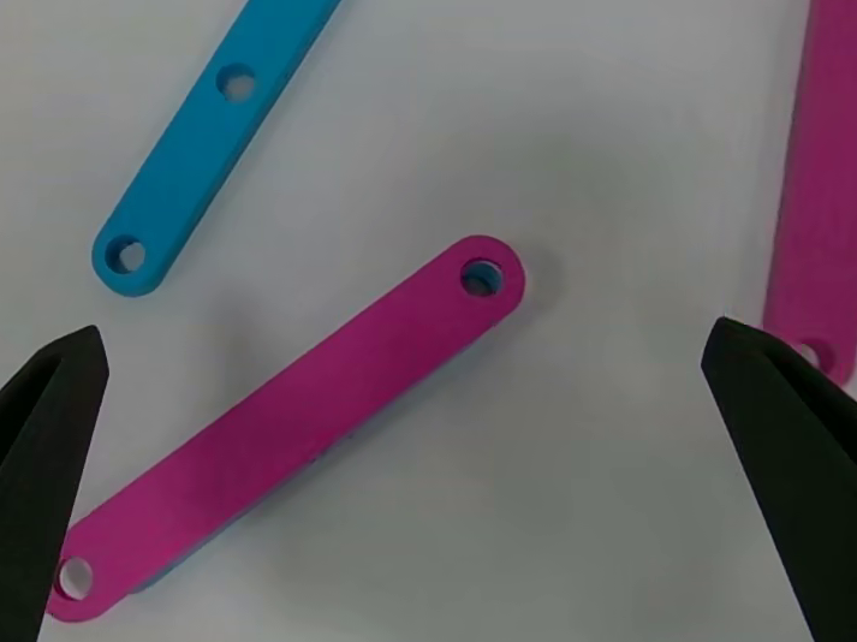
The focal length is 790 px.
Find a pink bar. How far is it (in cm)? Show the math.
Pixel: (140, 533)
Endpoints: (253, 393), (306, 465)
Size in pixels = sqrt((306 - 253)^2 + (465 - 393)^2) = 89 px
True size: about 2.0 cm
Depth = focal length * true size / size in pixels = 790 * 2.0 / 89 = 17.8 cm
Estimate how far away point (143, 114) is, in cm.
20.2
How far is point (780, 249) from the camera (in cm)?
17.1
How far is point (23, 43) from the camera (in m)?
0.209
